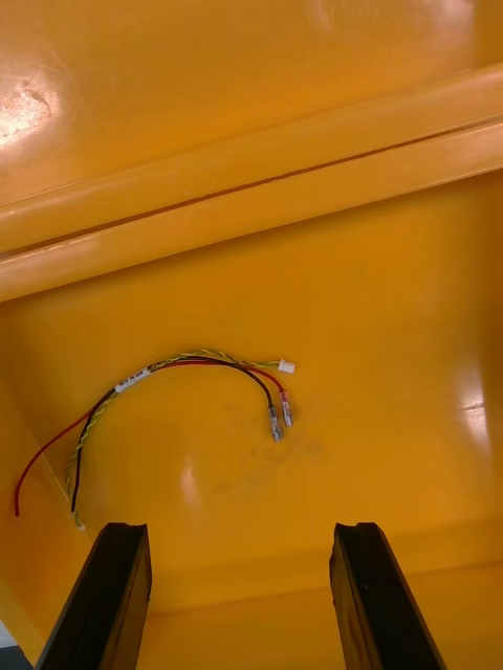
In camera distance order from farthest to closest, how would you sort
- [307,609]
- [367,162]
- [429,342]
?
[307,609]
[429,342]
[367,162]

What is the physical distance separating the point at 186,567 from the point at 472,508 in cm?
20.3

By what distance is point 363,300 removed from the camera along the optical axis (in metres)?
0.22

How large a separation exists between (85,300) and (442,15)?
21.2cm

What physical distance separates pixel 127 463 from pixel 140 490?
2.3 centimetres

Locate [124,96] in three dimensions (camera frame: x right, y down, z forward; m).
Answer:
(-0.054, -0.108, 0.187)

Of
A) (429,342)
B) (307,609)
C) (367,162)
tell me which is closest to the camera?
(367,162)

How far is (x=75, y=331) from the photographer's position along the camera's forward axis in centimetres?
23.0

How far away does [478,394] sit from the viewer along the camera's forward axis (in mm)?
240

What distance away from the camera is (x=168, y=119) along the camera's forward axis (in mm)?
190

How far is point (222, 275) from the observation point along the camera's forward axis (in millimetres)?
217

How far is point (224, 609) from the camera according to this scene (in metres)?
0.31

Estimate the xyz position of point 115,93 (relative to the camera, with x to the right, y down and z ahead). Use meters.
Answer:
(-0.058, -0.110, 0.186)

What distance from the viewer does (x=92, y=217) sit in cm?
14.5

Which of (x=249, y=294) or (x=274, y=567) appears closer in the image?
(x=249, y=294)

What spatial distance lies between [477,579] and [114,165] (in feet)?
1.14

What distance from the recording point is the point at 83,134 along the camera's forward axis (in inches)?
7.59

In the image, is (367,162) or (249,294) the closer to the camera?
(367,162)

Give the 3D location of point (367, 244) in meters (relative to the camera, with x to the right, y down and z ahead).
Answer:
(0.063, -0.046, 0.209)

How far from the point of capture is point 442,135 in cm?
13.3

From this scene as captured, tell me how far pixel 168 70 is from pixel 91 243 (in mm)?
94

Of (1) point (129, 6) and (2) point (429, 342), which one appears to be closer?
(1) point (129, 6)

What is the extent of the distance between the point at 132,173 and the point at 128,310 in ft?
0.32
